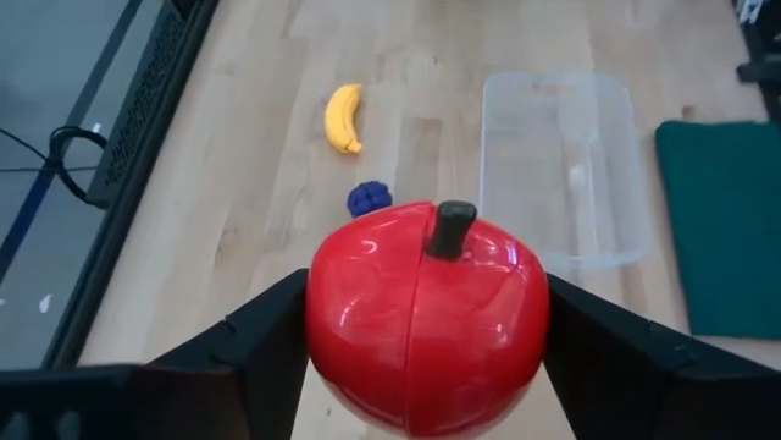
gripper tip distance to the red fruit (meters) = 0.035
